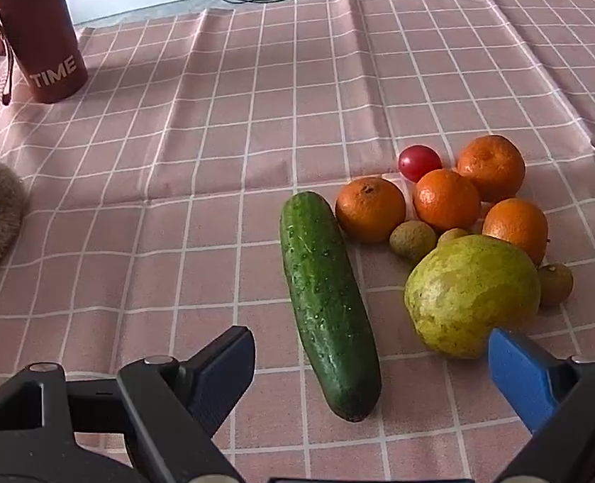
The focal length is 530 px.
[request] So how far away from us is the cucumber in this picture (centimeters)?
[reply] 26.9
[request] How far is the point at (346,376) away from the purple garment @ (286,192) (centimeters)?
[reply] No purple garment in view
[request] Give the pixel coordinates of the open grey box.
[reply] Not visible
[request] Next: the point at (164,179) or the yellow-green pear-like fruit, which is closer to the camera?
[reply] yellow-green pear-like fruit
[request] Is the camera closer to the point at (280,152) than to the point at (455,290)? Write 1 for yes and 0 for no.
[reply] 0
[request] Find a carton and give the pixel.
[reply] Not visible
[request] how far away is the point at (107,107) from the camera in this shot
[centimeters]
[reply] 49.3
